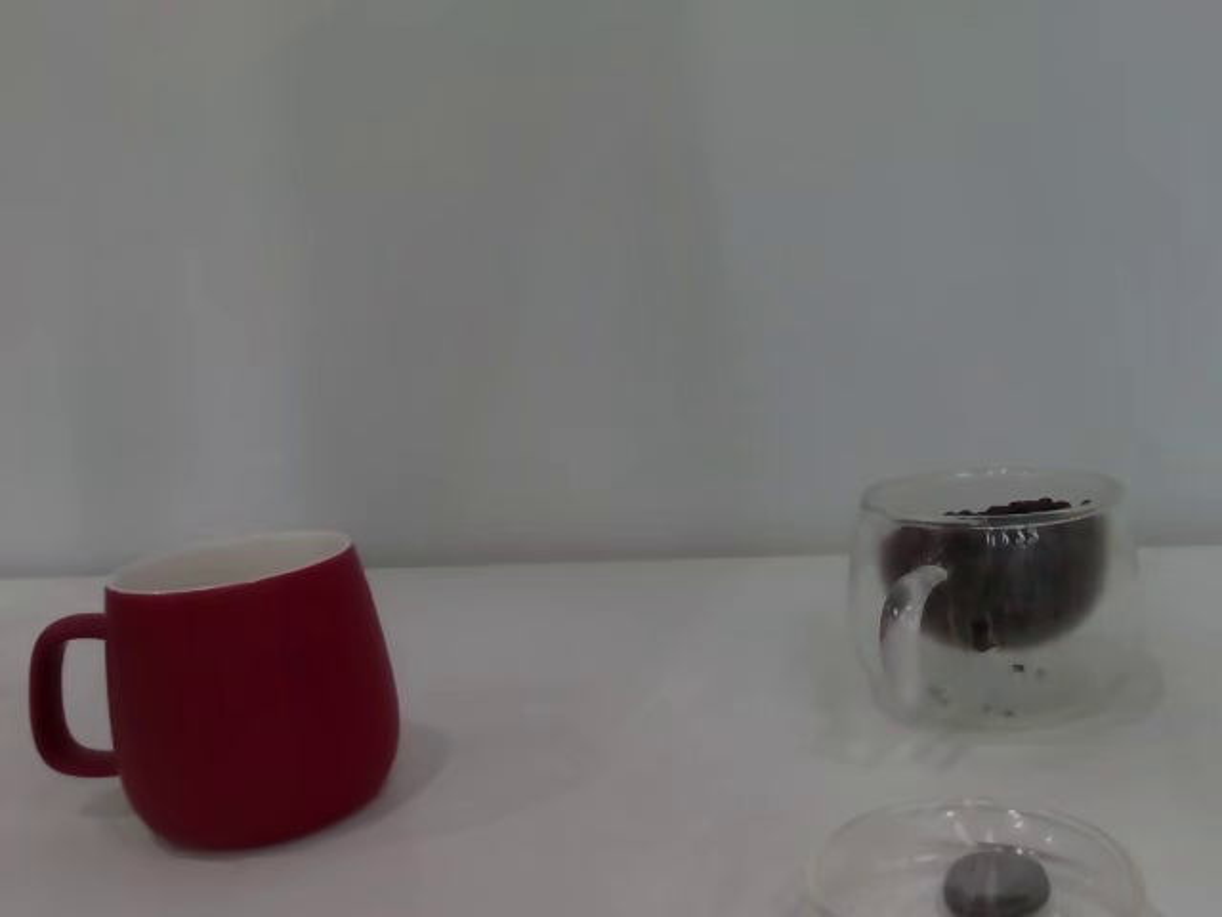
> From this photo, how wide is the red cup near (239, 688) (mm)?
About 120 mm.
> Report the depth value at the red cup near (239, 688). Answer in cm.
About 34.9 cm.
